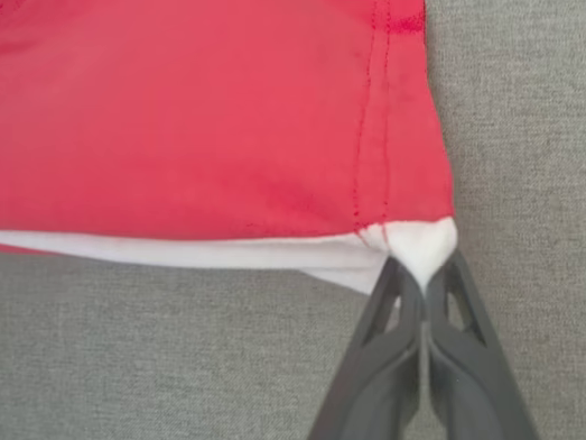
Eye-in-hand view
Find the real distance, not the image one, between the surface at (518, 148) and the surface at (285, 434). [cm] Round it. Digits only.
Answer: 13
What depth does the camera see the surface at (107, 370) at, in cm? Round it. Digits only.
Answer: 23
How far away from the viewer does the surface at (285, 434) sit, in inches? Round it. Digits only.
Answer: 8
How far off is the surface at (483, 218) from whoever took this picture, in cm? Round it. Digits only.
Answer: 19
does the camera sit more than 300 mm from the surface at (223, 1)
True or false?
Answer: false
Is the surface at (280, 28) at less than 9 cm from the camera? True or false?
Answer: false
